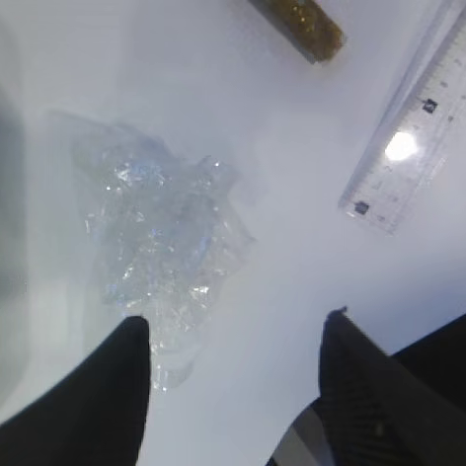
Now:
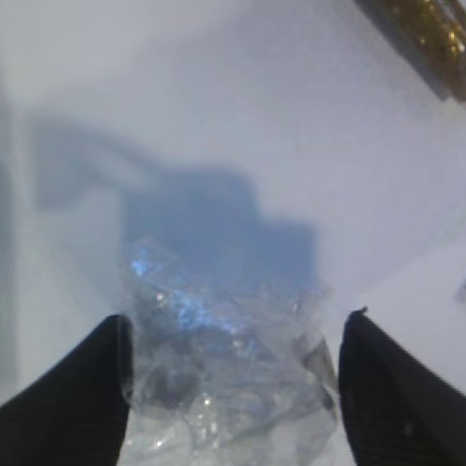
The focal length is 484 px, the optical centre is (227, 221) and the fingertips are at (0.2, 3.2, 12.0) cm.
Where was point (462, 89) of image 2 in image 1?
[317, 51]
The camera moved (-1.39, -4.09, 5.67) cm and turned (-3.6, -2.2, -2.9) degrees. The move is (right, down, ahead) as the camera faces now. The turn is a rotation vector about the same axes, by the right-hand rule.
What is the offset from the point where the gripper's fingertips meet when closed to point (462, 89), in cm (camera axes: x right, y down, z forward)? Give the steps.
In image 1: (317, 51)
Lens distortion: small
Corrected for the turn = (317, 51) rotated by (3.6, 2.2, 2.9) degrees = (348, 20)
Shift in x = 348 - 462 = -114 px
Pixels from centre = 348 - 227 = 121 px
Depth = (focal length × move right - pixels from centre × move ahead) / shift = (484 × (-1.39) - 121 × 5.67) / (-114) = (-672.76 - 686.07) / (-114) = -1358.83 / (-114) = 11.9 cm
Right of the camera = (x - centre x) × depth / focal length = (462 - 227) × 11.9 / 484 = 5.8 cm
Down from the camera = (y - centre y) × depth / focal length = (89 - 221) × 11.9 / 484 = -3.2 cm
Offset = (right, down, depth) - fingertips = (5.8, -3.2, 11.9) - (0.2, 3.2, 12.0) = (5.6, -6.4, -0.1) cm
Would the fingertips close on that exact spot? no
